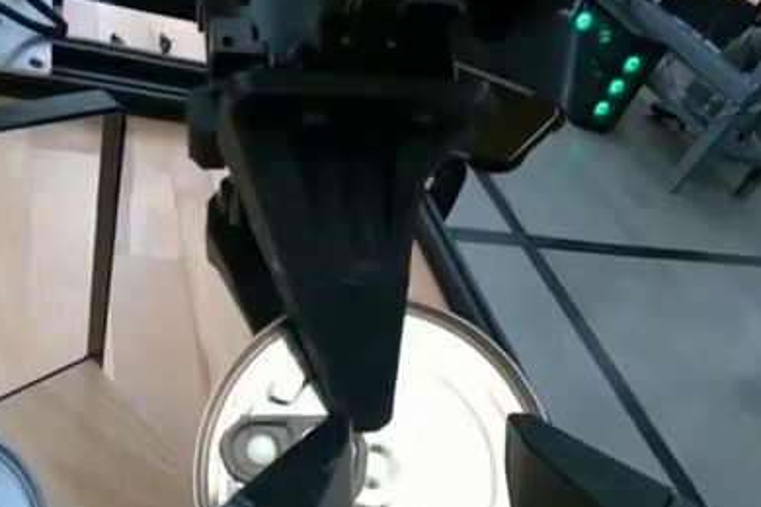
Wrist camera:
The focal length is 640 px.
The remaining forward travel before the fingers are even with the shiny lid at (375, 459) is 3.7 cm.
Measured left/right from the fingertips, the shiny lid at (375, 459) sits 0.8 cm to the left.
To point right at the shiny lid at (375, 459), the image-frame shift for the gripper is down.
